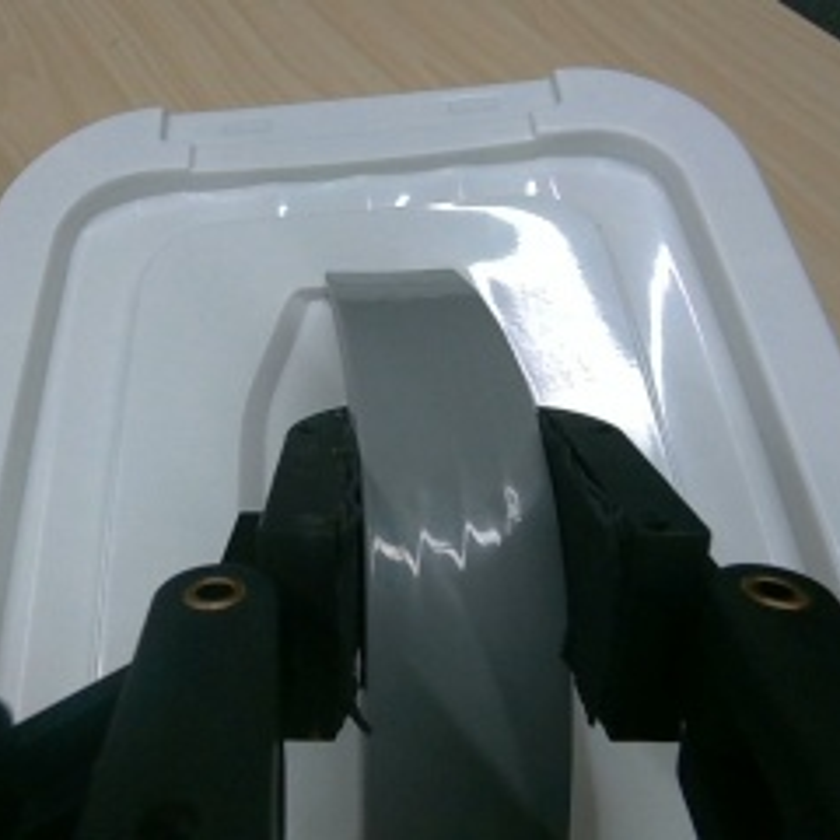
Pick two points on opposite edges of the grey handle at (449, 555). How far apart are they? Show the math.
Real span: about 2.2 cm
Edge pixels: (365, 561), (561, 549)
Span in the image = sqrt((561 - 365)^2 + (561 - 549)^2) = 196 px
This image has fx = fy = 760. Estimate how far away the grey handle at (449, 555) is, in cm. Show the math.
Depth = focal length * real span / span in the image = 760 * 2.2 / 196 = 8.5 cm
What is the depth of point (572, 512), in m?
0.083
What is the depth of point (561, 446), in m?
0.090
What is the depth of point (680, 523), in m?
0.073
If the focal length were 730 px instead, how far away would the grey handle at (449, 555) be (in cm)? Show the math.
Depth = focal length * real span / span in the image = 730 * 2.2 / 196 = 8.2 cm
